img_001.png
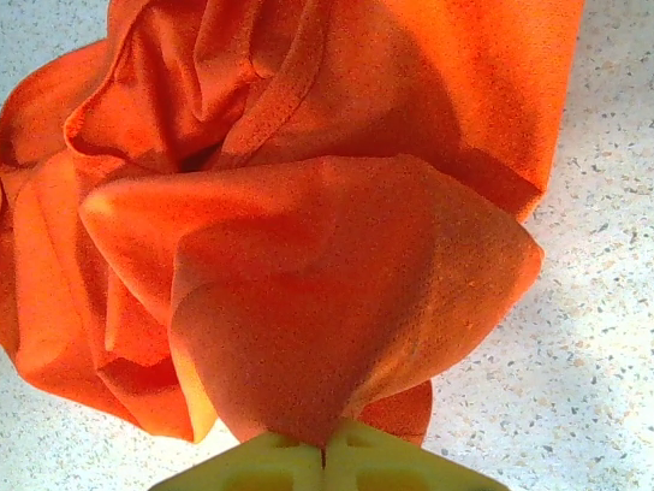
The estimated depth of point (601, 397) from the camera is 0.22 m.
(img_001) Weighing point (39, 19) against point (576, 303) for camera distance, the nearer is point (576, 303).
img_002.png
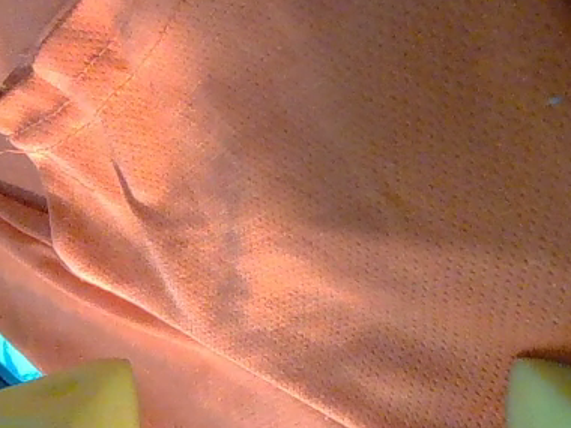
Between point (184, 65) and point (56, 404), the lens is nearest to point (56, 404).
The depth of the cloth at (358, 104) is 0.09 m.
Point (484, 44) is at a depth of 0.07 m.
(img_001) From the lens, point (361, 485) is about 0.07 m away.
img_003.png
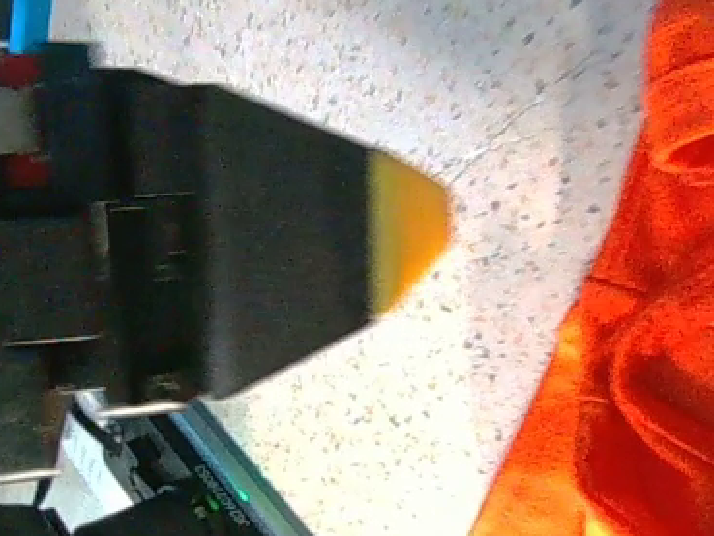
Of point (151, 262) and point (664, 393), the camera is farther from point (664, 393).
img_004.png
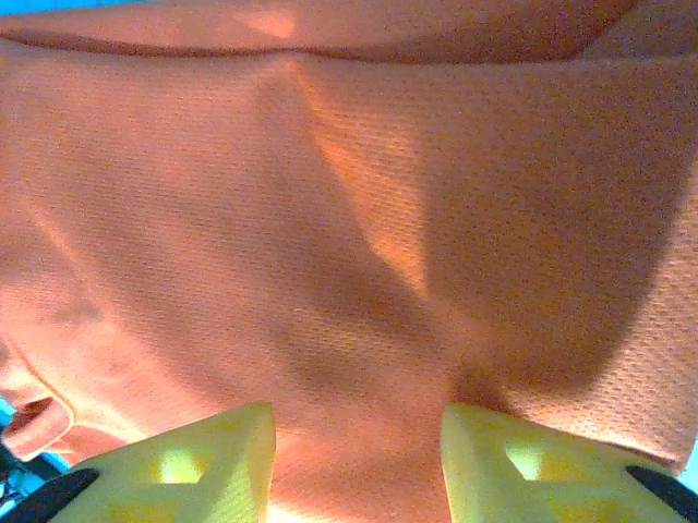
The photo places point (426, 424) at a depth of 0.10 m.
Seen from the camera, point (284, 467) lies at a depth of 0.12 m.
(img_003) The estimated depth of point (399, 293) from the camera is 0.16 m.
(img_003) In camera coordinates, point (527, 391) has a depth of 0.26 m.
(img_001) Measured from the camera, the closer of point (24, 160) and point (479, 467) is point (479, 467).
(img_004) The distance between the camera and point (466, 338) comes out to 0.09 m.
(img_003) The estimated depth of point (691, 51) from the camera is 0.14 m.
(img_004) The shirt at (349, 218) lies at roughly 0.09 m from the camera.
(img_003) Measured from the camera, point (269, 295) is 0.15 m away.
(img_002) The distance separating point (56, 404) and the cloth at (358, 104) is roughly 0.06 m.
